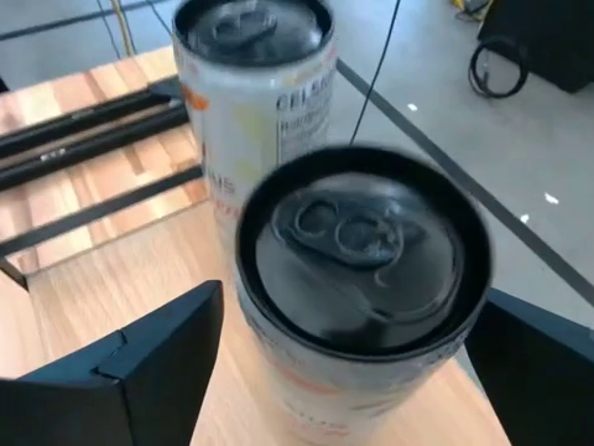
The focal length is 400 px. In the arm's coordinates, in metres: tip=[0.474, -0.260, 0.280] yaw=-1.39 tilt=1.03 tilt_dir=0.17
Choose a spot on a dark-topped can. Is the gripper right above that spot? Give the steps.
Dark-topped can: pixel (349, 291)
Going straight down, the gripper lands at: (345, 294)
Gap right in the image ≈ -0.002 m
Gap up in the image ≈ -0.013 m
Image right, in the arm's axes = (cos(yaw), sin(yaw)) = (cos(-1.39), sin(-1.39)) = (0.180, -0.984)
Image up, in the arm's axes = (-sin(yaw), cos(yaw)) = (0.984, 0.180)
Move = gap right × image right + gap up × image up = -0.002 × (0.180, -0.984) + (-0.013) × (0.984, 0.180) = (-0.013, 0.000) m
New position = tip + move = (0.474, -0.260) + (-0.013, 0.000) = (0.461, -0.260) m
Distance to move = √((-0.013)² + 0.000²) = 0.013 m
Lined up (within 0.02 m)? 0.013 < 0.02, so yes
